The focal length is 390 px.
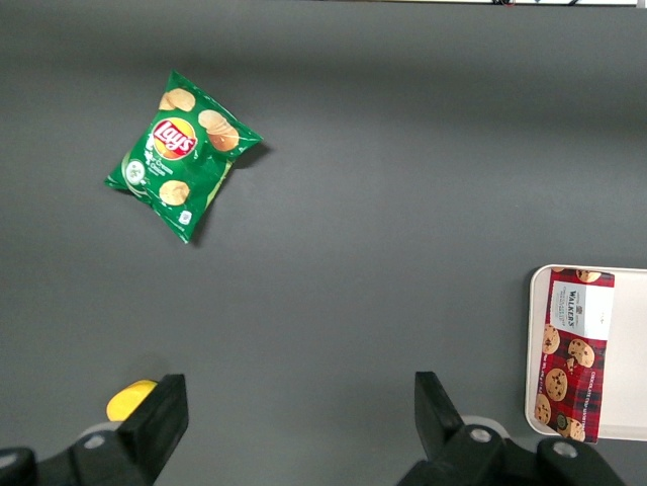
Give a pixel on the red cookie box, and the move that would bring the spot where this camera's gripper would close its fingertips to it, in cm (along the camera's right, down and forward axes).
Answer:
(575, 354), offset (35.4, 9.3, 37.0)

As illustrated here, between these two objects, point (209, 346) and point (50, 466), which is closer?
point (50, 466)

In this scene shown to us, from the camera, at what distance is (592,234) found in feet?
1.971

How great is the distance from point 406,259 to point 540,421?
317mm

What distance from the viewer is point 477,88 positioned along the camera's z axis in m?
0.601

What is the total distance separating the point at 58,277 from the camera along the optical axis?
59.5 cm

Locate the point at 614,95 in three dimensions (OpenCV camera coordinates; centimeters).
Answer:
(44.4, -23.5, 60.2)

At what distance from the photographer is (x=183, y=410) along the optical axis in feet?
0.475

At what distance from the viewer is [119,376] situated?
59.9 centimetres

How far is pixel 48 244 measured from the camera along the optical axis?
0.594 m

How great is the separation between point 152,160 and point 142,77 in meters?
0.161

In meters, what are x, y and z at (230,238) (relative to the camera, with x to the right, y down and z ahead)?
(-0.146, -0.015, 0.600)

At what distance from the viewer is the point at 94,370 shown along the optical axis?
0.598m

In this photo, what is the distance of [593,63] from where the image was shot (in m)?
0.602

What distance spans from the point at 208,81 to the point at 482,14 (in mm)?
434

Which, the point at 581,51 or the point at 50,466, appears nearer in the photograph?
the point at 50,466

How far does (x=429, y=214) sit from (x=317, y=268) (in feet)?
0.622

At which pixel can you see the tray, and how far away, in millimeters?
(632,366), 608 millimeters

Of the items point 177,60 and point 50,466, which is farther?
point 177,60
